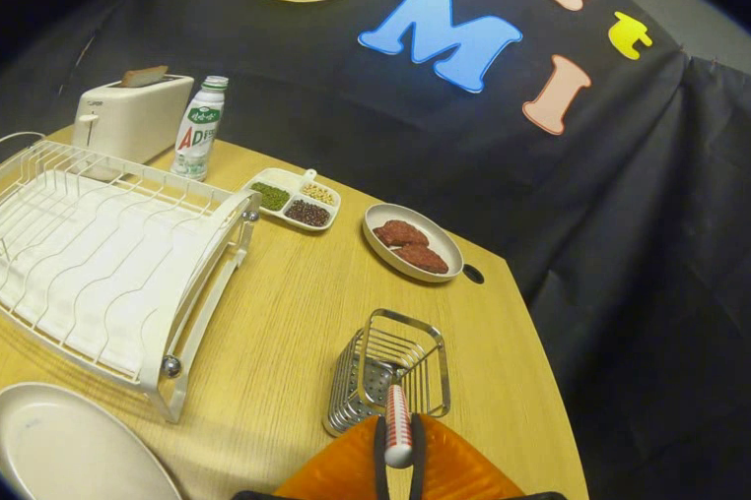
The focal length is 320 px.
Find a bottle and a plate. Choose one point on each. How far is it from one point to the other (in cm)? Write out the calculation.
Bottle: at (196, 132), depth ~ 30.3 cm
Plate: at (380, 211), depth ~ 56.2 cm
Offset across the image ~ 23.9 cm
Depth offset = 56.2 - 30.3 = 25.9 cm
Straight-line distance = sqrt(offset across the image**2 + depth offset**2) = sqrt(23.9**2 + 25.9**2) = 35.2 cm
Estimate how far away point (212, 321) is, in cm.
25.7
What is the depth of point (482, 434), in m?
0.318
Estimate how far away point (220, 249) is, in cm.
24.1
